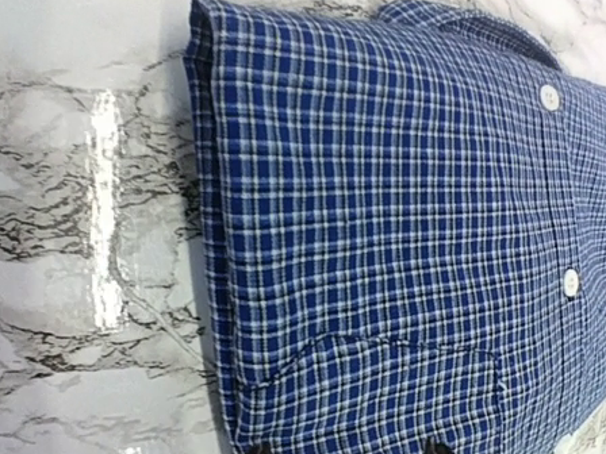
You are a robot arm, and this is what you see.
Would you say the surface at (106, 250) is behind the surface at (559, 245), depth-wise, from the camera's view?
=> no
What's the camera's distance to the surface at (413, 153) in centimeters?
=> 14.4
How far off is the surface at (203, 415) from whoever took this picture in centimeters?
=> 13.7
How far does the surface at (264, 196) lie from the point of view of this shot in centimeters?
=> 12.1
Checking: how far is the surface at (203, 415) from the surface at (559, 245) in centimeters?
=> 16.7
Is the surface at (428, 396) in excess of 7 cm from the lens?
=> yes
